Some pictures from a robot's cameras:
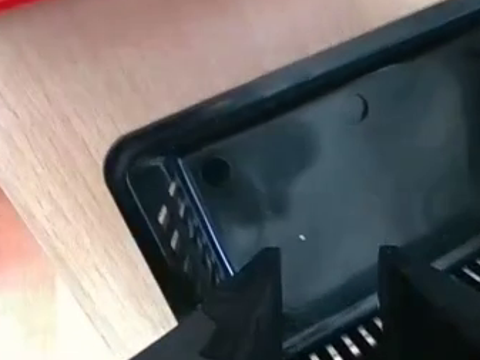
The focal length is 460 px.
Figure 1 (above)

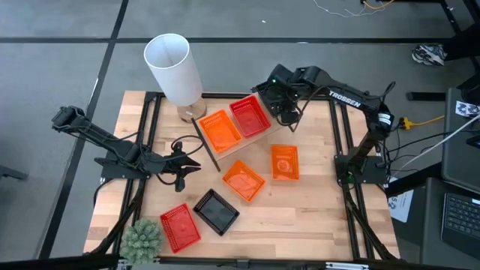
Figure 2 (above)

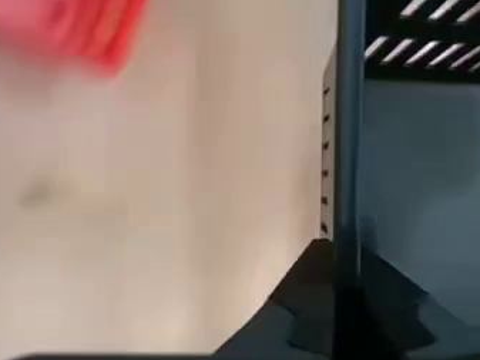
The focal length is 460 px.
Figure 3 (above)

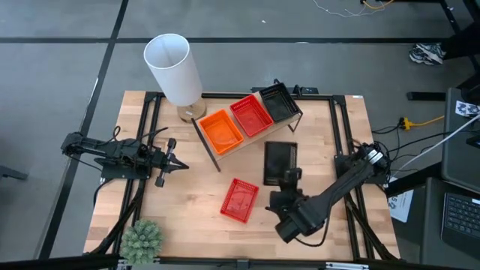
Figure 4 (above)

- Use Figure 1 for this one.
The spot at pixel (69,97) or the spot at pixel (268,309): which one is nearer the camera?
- the spot at pixel (268,309)
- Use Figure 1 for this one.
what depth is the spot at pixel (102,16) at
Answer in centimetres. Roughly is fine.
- 14 centimetres
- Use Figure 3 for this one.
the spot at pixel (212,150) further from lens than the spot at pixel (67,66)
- yes
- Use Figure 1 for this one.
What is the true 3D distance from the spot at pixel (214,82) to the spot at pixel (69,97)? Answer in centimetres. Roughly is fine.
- 4 centimetres
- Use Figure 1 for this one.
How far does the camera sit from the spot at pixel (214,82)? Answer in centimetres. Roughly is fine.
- 15 centimetres
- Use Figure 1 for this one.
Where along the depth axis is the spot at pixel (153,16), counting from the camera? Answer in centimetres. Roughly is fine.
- 15 centimetres
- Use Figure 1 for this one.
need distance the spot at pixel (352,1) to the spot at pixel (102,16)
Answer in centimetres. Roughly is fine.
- 8 centimetres
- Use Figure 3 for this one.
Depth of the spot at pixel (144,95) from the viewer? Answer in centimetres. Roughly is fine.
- 27 centimetres
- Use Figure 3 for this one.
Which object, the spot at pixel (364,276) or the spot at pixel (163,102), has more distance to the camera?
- the spot at pixel (163,102)
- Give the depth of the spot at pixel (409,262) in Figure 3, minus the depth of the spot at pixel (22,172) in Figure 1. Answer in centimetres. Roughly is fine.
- 2 centimetres
